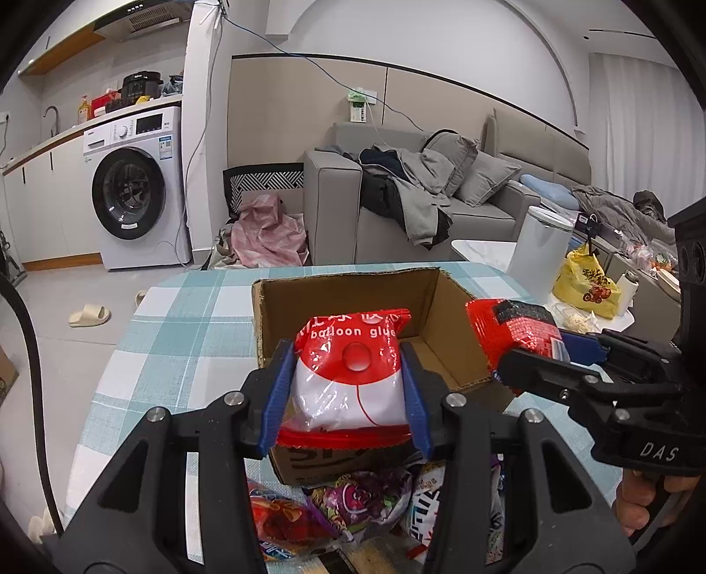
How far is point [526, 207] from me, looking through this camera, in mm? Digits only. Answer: 1775
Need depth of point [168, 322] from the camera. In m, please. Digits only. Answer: 0.417
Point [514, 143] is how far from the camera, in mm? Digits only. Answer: 2270
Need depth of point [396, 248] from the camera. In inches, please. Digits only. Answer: 69.6
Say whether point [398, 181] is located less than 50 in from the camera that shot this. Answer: no
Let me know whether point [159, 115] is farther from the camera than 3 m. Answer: no
